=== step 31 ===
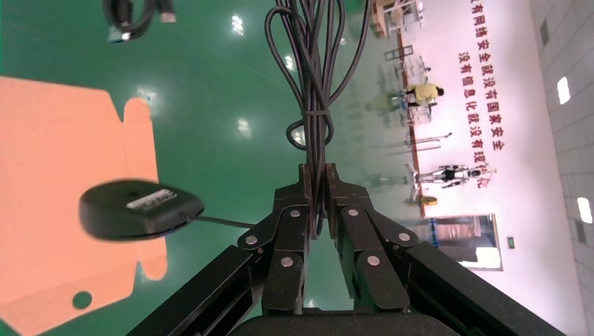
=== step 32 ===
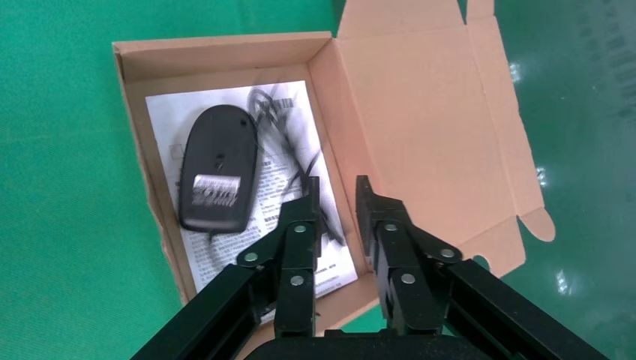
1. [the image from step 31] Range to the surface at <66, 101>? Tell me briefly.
Close to 41 cm.
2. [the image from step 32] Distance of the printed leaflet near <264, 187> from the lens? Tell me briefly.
It's about 30 cm away.
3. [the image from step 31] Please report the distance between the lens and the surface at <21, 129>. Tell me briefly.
That's 37 cm.
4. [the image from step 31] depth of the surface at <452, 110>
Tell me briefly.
I'd say 490 cm.
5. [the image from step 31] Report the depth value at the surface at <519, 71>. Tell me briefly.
Close to 464 cm.
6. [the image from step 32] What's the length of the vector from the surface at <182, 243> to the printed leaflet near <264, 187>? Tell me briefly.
They're about 8 cm apart.
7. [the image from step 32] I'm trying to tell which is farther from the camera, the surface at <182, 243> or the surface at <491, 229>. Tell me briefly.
That would be the surface at <491, 229>.
